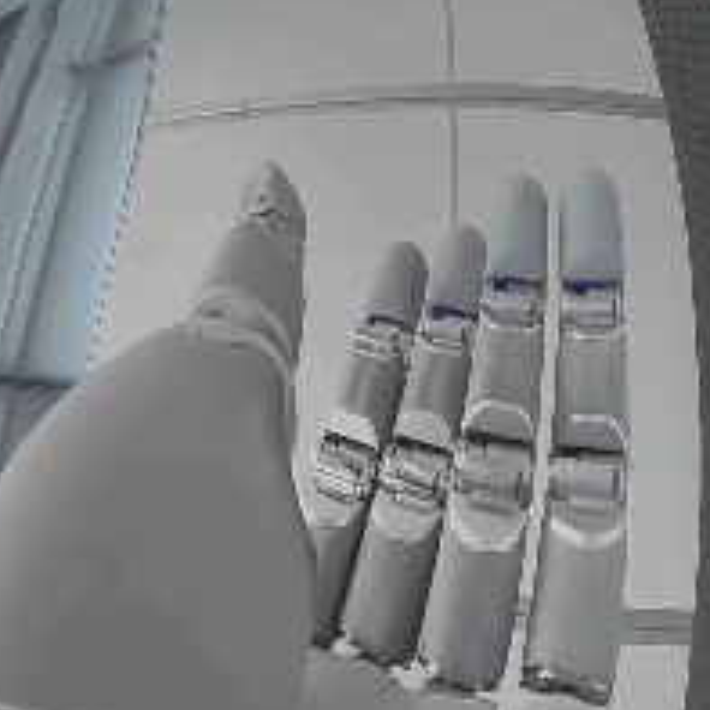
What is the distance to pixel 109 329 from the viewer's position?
993 mm

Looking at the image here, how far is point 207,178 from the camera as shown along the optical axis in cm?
101.5

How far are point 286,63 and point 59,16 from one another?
1.201 metres

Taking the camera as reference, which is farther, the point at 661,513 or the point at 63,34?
the point at 63,34

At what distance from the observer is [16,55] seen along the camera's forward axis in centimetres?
133.2

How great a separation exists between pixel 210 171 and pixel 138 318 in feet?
1.017

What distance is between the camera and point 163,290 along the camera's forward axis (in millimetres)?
983

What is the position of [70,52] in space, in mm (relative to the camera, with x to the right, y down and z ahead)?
(-1083, -990, 1565)

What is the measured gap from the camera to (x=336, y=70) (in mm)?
996

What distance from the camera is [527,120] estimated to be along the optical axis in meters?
0.891

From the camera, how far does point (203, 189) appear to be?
101.2 cm

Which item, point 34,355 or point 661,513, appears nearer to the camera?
point 661,513

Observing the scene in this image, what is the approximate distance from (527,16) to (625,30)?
20.8cm

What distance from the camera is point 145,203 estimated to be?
1043 mm

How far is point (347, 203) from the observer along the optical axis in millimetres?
932

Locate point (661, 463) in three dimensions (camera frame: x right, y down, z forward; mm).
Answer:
(520, 138, 746)

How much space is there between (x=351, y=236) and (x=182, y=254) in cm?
37.0

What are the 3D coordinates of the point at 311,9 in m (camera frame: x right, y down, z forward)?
(-0.076, -0.652, 1.043)

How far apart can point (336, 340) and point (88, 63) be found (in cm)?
151.7

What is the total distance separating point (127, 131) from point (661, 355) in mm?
1563
